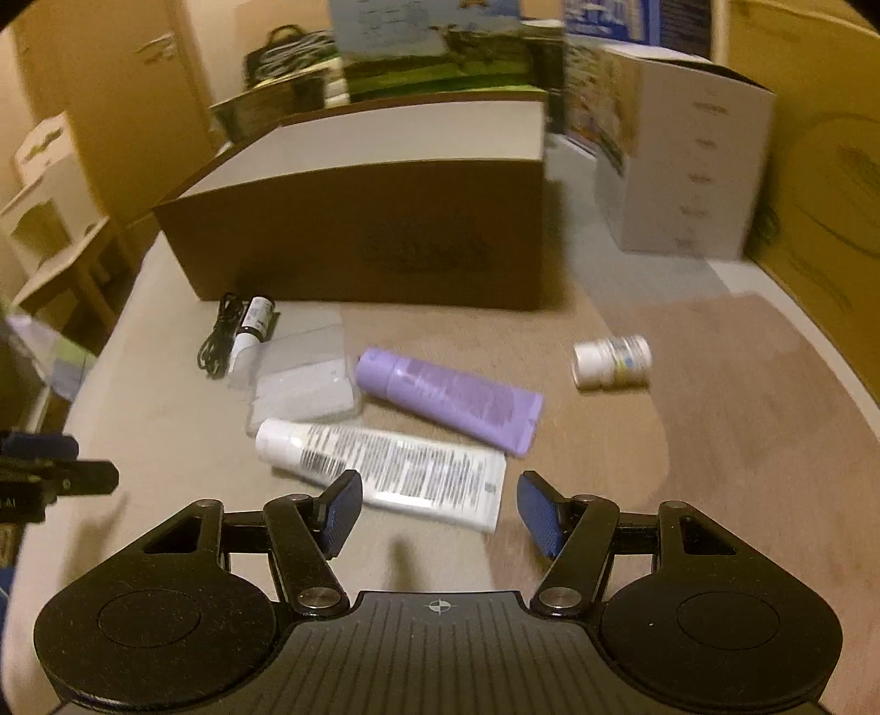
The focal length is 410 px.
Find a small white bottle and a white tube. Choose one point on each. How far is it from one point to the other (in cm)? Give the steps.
Small white bottle: pixel (611, 362), depth ≈ 22.8 cm
White tube: pixel (384, 469), depth ≈ 21.4 cm
Difference in the image plane ≈ 14.4 cm
Depth difference = 22.8 − 21.4 = 1.4 cm
Distance = √(difference in the image plane² + depth difference²) = √(14.4² + 1.4²) = 14.5 cm
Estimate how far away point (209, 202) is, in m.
0.27
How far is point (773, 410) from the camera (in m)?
0.21
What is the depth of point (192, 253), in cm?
32.2
